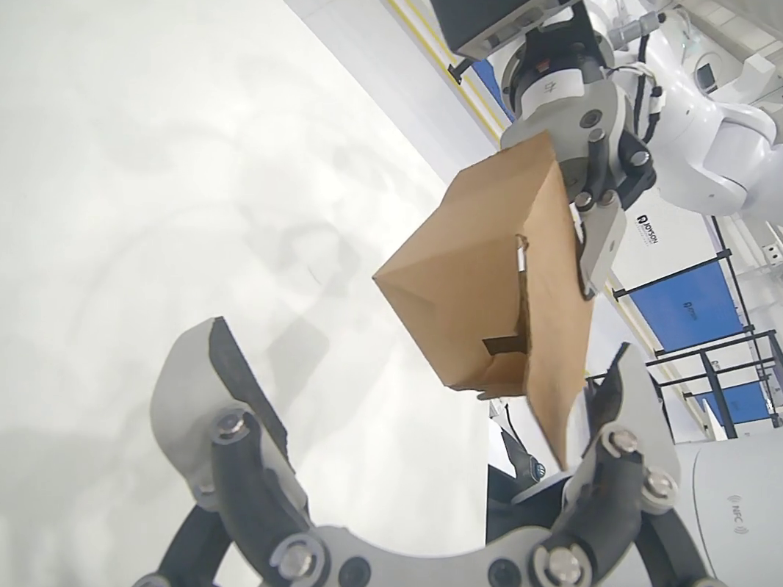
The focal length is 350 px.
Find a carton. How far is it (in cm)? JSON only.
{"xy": [481, 280], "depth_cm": 14.0}
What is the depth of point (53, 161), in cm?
20.3
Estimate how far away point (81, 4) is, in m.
0.236
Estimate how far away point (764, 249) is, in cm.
443.4
